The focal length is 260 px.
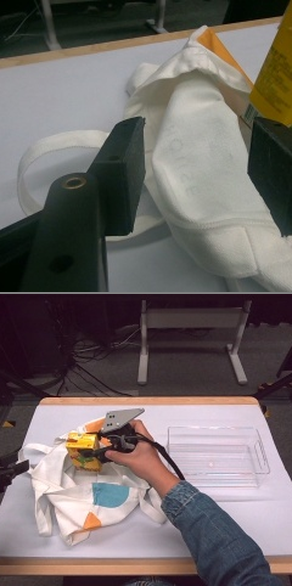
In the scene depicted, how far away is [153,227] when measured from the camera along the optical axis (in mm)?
234

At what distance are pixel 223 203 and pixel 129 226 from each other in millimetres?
96

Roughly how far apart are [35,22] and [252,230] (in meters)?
2.083

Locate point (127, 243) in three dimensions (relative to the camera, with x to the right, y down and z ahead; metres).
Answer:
(-0.015, 0.082, 0.224)

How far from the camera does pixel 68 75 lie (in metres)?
0.384

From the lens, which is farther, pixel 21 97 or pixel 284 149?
pixel 21 97

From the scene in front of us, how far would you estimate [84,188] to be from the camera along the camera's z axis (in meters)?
0.077

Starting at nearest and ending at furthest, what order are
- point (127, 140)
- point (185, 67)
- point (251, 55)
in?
point (127, 140)
point (185, 67)
point (251, 55)

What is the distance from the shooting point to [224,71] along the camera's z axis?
233mm

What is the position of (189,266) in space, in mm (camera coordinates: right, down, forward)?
(36, 99, 213)

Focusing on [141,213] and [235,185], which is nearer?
[235,185]

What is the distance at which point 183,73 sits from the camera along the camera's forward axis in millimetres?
225

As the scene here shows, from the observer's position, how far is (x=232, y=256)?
13.6cm

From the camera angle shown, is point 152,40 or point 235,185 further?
point 152,40

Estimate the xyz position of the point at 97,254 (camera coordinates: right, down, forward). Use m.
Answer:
(-0.010, 0.023, 0.057)

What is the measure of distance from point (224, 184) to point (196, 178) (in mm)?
19

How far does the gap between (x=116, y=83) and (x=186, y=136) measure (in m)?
0.217

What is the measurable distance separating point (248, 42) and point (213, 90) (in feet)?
1.239

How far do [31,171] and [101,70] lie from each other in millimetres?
194

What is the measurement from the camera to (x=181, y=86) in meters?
0.217

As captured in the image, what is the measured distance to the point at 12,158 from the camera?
0.279 metres

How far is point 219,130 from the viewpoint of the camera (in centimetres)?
19.1

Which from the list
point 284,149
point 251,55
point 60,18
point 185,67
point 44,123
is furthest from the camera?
point 60,18
